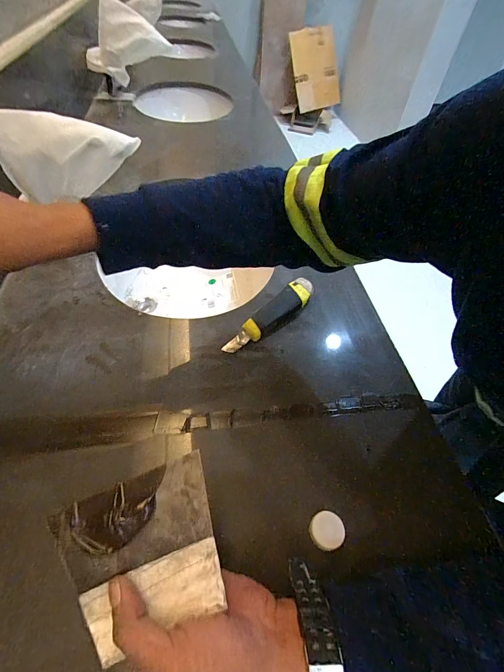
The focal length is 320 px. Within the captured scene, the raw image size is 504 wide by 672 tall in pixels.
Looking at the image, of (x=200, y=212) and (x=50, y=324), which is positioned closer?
(x=200, y=212)

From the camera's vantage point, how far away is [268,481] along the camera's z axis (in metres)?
0.341

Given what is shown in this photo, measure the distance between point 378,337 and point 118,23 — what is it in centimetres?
115.9

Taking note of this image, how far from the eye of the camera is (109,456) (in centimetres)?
34.1

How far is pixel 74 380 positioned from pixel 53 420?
0.052 metres

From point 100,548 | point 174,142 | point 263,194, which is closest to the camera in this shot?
point 100,548

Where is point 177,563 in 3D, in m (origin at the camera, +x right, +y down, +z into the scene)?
(-0.051, 0.155, 0.216)

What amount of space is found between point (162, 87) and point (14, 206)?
4.074 feet

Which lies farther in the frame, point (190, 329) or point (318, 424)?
point (190, 329)

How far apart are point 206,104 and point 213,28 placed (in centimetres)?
128.6

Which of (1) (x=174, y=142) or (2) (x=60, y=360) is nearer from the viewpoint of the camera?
(2) (x=60, y=360)

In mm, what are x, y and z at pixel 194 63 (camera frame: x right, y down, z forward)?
(-275, -1310, 1533)

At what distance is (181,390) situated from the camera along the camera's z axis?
0.399 metres

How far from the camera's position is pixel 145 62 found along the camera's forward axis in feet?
3.440

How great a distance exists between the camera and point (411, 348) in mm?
1534

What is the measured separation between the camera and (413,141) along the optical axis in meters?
0.247

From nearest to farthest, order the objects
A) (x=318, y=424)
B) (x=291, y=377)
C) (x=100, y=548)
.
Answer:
(x=100, y=548)
(x=318, y=424)
(x=291, y=377)

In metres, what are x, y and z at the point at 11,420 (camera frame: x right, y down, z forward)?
(-0.269, 0.094, 0.356)

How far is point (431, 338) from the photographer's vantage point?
1.508m

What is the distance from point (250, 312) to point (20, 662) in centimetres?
41.3

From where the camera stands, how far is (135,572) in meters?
0.215

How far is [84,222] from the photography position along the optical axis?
26.8 cm

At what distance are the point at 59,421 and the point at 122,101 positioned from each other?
46.25 inches
